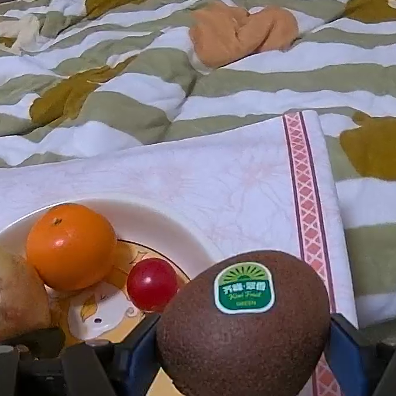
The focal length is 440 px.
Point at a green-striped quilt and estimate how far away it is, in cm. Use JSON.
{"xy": [150, 52], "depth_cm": 74.6}
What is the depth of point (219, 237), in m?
0.302
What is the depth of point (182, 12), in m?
0.910
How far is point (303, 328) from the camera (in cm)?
12.0
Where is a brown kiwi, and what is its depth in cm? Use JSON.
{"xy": [242, 336], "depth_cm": 11.4}
